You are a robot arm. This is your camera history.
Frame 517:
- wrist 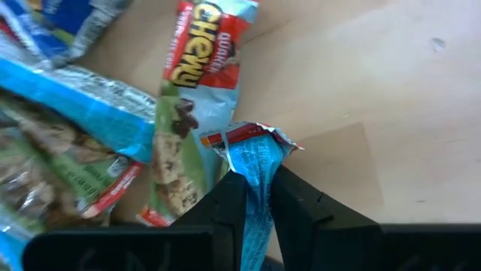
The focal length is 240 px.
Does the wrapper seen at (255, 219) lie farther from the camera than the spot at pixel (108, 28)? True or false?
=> false
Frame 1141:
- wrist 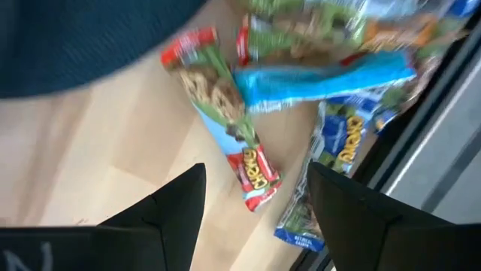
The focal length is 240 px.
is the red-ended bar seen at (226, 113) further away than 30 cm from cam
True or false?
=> false
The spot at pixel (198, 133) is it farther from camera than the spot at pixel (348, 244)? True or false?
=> true
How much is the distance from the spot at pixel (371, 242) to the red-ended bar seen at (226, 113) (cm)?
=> ~11.5 cm
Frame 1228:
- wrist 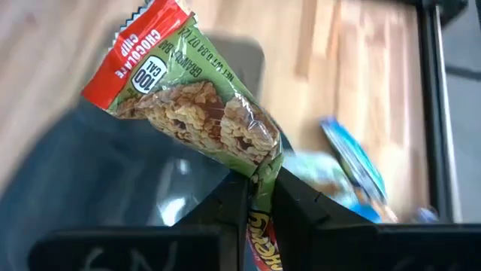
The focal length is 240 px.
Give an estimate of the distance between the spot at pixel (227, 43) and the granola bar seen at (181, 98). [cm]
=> ~24.9 cm
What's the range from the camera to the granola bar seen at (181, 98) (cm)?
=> ~8.6 cm
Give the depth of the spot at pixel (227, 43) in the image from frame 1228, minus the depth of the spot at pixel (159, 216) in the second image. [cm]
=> 25.1 cm
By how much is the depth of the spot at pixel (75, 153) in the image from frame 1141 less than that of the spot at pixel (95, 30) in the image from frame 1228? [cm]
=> 21.1 cm
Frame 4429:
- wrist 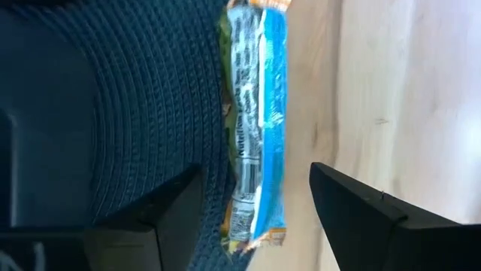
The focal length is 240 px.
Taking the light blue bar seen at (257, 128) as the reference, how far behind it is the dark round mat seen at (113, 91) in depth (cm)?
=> ~2.8 cm
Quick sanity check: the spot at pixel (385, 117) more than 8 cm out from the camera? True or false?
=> true
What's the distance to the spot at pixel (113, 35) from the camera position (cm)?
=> ~13.0 cm
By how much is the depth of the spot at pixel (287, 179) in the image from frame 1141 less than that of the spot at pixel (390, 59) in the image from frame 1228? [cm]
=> 20.5 cm
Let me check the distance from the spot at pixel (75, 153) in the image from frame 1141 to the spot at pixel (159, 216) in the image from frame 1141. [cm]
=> ~15.7 cm
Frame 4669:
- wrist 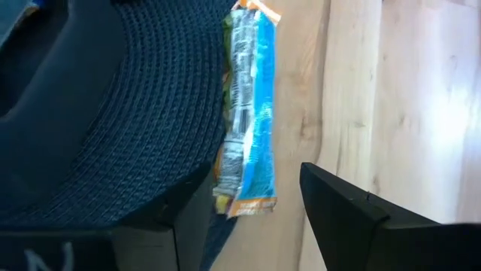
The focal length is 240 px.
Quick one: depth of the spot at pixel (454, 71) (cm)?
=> ~16.9 cm
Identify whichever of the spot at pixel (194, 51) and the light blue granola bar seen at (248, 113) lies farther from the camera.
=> the spot at pixel (194, 51)
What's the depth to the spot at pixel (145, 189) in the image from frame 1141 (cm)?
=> ~19.4 cm
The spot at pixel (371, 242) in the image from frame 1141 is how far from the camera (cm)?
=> ~6.6 cm
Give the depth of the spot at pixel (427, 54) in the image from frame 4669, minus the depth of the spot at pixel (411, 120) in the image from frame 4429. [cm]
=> 4.2 cm
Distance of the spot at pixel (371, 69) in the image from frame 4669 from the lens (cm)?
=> ~16.7 cm
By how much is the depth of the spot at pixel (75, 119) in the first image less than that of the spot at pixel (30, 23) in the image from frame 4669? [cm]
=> 4.2 cm
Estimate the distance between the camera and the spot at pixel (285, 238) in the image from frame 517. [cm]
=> ~8.5 cm
